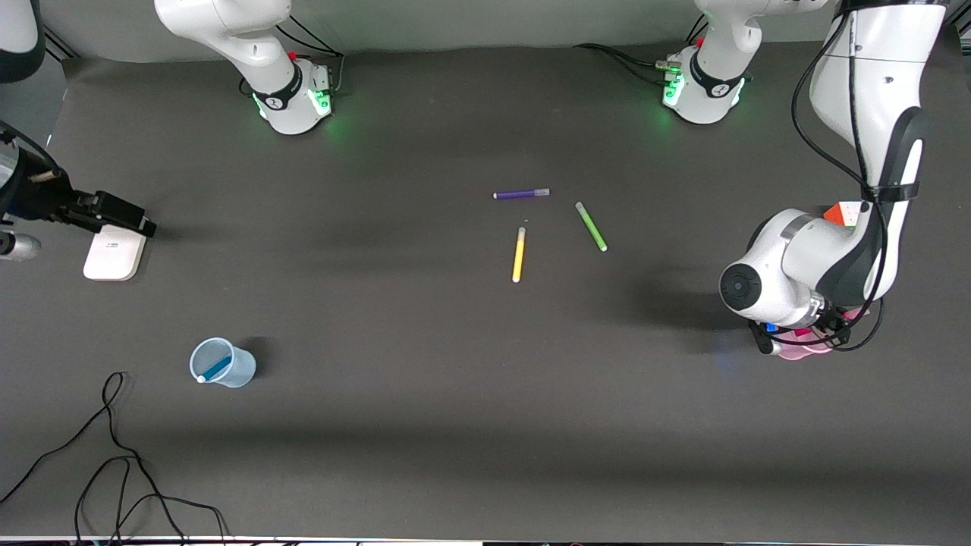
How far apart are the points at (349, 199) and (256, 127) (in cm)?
34.0
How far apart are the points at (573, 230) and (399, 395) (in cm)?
53.3
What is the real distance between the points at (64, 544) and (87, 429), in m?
0.215
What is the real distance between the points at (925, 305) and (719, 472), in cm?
57.6
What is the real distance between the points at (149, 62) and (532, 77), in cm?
106.7
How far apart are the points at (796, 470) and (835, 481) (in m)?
0.072
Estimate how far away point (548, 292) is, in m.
1.093
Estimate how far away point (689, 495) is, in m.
0.940
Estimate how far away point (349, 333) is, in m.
1.079
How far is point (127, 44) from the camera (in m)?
1.335
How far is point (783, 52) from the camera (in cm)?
129.5
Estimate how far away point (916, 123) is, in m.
0.570
